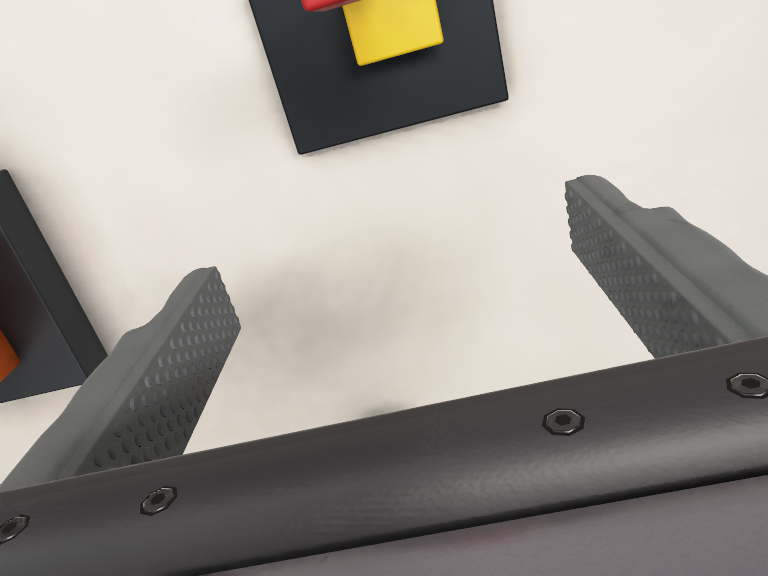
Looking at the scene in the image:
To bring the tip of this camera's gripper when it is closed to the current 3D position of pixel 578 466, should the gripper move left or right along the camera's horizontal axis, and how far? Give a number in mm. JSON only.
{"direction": "right", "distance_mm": 17}

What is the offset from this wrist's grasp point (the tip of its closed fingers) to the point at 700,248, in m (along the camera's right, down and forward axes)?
(0.060, 0.002, -0.070)

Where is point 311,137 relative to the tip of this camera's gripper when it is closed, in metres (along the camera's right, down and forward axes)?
(-0.050, -0.088, 0.191)

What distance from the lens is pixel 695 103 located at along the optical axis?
14.95 inches

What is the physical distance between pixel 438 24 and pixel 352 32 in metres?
0.048

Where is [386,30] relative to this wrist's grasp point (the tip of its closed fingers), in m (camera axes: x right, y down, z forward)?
(-0.002, -0.133, 0.136)

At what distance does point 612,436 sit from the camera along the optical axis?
6.3 cm

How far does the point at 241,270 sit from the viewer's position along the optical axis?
1.422 feet

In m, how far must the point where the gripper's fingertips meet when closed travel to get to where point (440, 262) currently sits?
0.247

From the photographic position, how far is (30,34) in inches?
14.36

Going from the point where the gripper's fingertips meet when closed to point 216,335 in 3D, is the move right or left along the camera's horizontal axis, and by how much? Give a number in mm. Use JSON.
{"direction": "left", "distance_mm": 53}

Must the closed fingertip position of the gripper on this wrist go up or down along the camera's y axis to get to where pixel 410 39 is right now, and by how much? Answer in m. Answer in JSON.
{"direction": "up", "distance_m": 0.129}

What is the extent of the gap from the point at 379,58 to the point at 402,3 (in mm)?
31

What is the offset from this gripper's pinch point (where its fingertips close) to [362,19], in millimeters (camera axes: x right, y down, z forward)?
(-15, -138, 133)

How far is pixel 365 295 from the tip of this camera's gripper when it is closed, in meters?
0.257

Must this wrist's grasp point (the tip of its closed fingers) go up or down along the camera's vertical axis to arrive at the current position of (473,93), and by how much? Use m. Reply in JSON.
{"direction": "up", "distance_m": 0.112}

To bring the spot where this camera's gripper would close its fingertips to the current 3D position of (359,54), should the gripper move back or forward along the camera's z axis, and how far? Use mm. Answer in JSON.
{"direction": "forward", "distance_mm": 141}

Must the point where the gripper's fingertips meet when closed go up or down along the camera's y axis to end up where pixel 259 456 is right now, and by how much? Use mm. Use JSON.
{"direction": "down", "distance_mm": 31}

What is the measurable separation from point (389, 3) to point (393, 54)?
0.026 metres

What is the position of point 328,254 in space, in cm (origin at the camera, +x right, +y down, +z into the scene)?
(-4.1, -2.5, 42.7)
